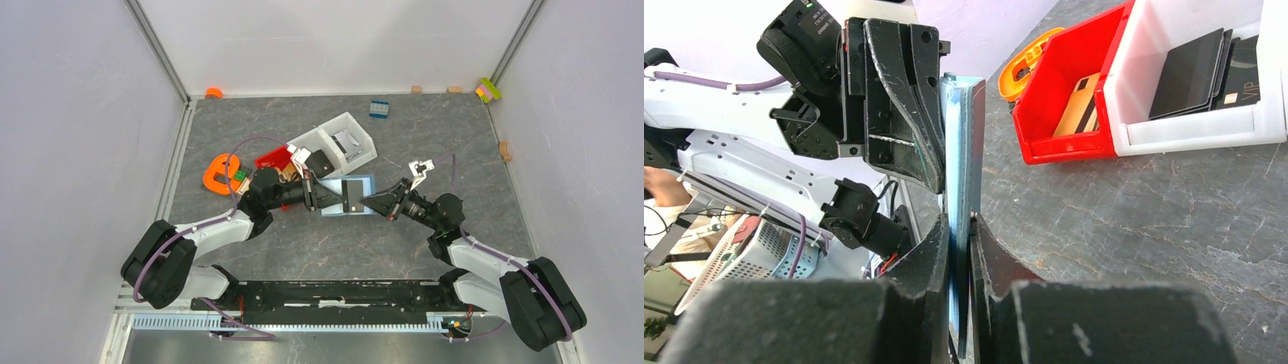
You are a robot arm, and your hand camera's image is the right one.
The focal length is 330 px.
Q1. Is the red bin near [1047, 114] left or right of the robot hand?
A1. Right.

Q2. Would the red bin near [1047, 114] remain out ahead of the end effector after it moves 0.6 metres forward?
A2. Nope.

